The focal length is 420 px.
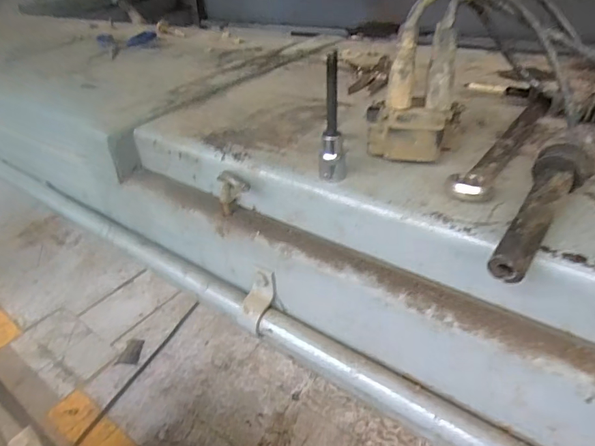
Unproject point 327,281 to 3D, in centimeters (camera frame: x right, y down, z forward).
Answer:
(2.4, 4.9, 34.9)

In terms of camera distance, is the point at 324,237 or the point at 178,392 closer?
the point at 324,237

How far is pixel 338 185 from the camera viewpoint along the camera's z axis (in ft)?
1.125

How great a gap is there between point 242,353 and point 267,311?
157.0 cm

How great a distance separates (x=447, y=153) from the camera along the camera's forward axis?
14.69 inches

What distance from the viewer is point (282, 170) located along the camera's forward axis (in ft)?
1.204

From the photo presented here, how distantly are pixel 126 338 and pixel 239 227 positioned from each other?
1814 mm

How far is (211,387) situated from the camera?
1.770 meters

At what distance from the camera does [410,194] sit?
0.322 metres

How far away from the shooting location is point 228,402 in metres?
1.713

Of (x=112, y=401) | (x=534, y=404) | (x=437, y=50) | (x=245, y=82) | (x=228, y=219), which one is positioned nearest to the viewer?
(x=534, y=404)

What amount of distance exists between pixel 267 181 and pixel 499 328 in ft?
0.692

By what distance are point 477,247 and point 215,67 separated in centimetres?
51.0

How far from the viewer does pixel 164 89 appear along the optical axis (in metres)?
0.559

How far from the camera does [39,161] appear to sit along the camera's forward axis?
23.73 inches

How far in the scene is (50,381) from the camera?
1.848 meters

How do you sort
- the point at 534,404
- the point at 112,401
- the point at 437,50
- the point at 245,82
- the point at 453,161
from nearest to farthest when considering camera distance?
the point at 534,404 < the point at 437,50 < the point at 453,161 < the point at 245,82 < the point at 112,401

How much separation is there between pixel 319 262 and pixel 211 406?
5.166 ft

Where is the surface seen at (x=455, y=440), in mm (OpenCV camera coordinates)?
(113, 156, 305)

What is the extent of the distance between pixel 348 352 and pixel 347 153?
17.9cm

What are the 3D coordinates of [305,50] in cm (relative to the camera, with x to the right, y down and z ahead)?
(1.3, -29.3, 70.7)

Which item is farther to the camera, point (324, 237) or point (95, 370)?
point (95, 370)

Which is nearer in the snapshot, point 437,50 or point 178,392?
point 437,50
